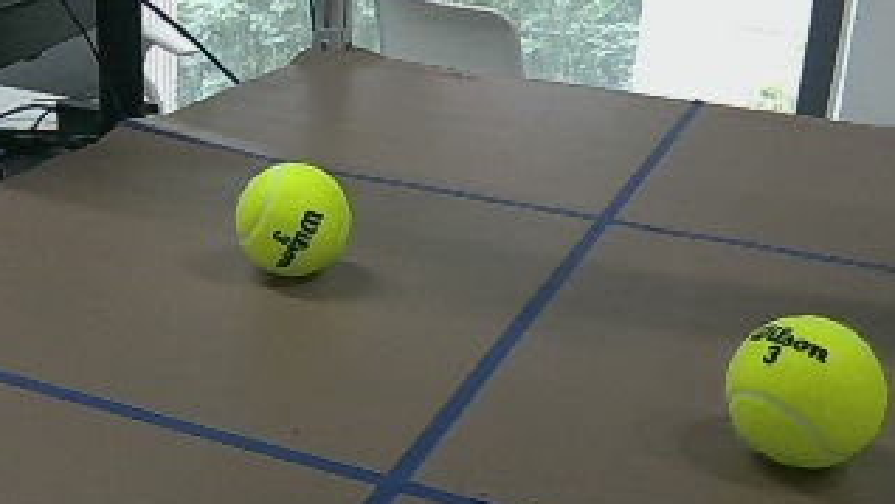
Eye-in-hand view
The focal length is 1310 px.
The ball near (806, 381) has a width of 6.8 cm.
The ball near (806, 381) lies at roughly 56.4 cm from the camera.
